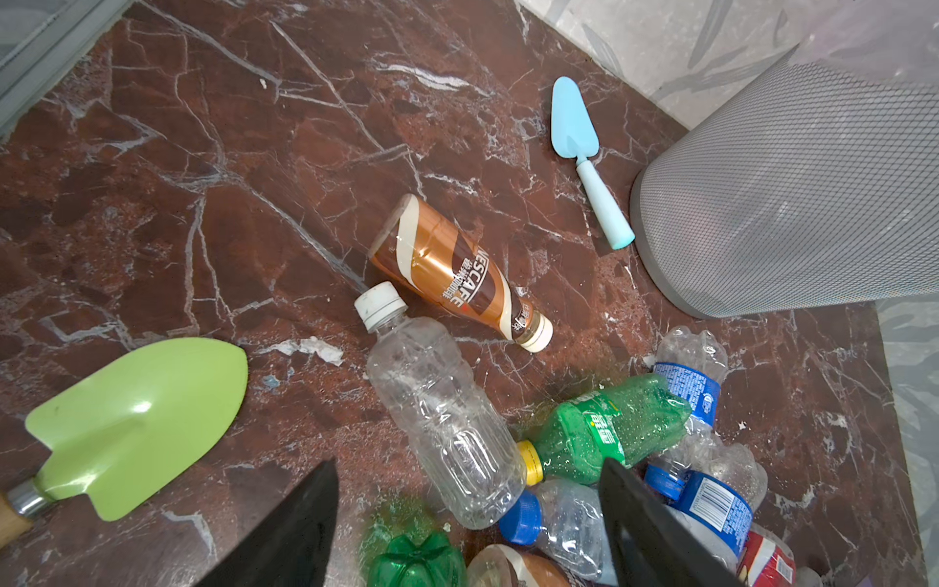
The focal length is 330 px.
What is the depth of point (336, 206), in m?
0.276
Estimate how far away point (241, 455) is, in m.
0.213
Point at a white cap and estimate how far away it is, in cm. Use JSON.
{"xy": [379, 302], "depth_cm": 22.7}
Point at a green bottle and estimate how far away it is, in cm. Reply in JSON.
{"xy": [428, 565], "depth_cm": 20.1}
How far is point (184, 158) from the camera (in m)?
0.241
